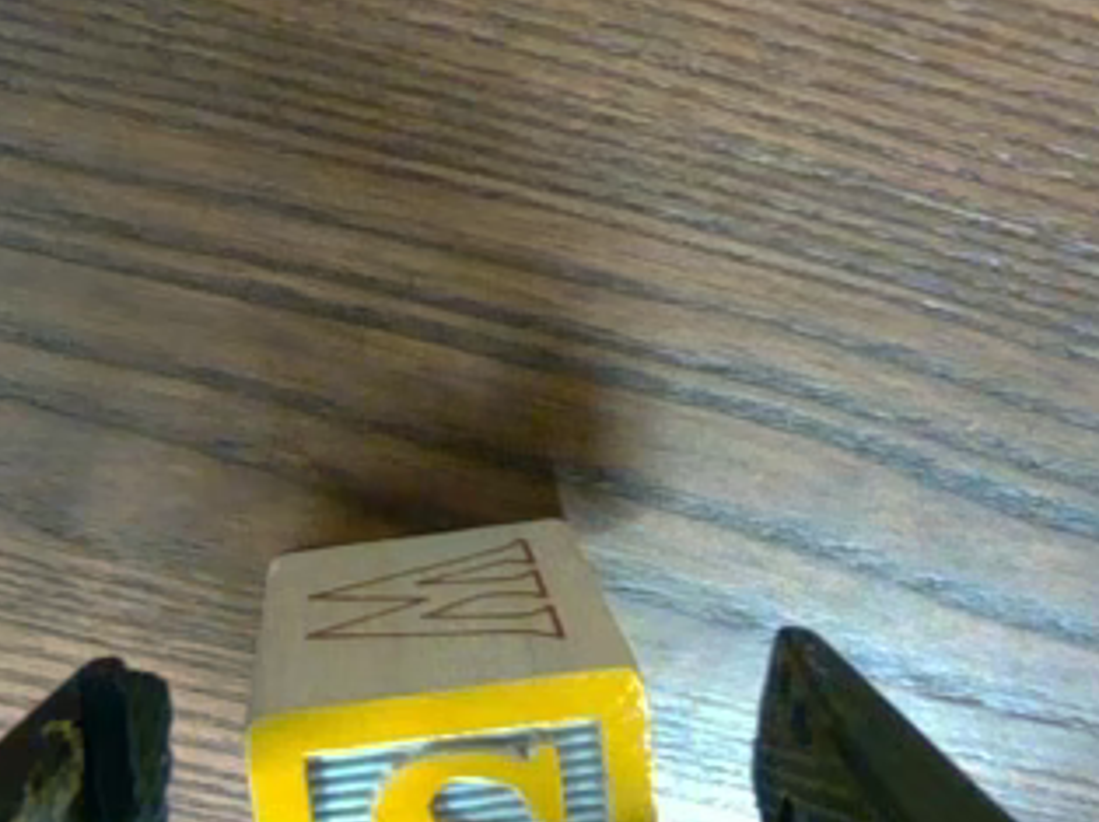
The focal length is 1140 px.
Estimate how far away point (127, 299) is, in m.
0.108
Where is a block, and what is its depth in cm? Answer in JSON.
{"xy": [446, 704], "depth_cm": 8.3}
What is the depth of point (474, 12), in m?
0.105
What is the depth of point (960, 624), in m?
0.118
